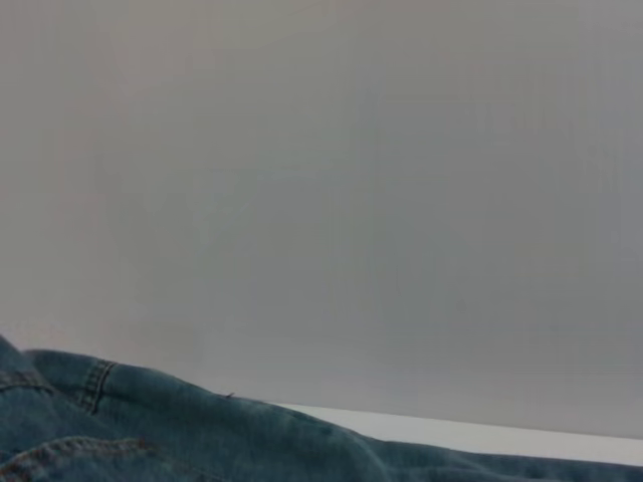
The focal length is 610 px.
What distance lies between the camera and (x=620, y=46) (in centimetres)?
30.4

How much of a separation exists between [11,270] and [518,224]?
39.3 cm

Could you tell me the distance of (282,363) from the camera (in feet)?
1.438

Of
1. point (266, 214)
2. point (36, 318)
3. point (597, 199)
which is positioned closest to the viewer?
point (597, 199)

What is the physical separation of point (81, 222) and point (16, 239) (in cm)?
6.8

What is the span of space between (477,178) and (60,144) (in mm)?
293

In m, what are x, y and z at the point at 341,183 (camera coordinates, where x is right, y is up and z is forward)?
(0.008, 0.037, 0.379)

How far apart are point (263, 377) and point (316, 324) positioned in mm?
65

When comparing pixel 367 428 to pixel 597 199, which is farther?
pixel 367 428

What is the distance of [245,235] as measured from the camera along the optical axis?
1.359ft

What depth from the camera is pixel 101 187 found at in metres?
0.440

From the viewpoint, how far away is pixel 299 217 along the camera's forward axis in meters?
0.396

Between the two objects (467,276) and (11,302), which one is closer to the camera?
(467,276)

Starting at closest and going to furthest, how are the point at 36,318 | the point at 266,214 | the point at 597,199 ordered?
1. the point at 597,199
2. the point at 266,214
3. the point at 36,318

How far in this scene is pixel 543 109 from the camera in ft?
1.073

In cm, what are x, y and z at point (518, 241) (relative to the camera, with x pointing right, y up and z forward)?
(11.0, 0.1, 35.3)

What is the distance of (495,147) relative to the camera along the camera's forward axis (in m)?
0.342

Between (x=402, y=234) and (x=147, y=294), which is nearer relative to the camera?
(x=402, y=234)

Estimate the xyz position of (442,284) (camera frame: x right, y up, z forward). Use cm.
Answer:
(7.1, -2.6, 37.8)

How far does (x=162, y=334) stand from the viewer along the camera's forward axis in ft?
1.526

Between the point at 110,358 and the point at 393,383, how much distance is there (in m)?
0.231

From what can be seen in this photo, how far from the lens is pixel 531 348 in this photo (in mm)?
370

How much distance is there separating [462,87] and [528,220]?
0.275 feet
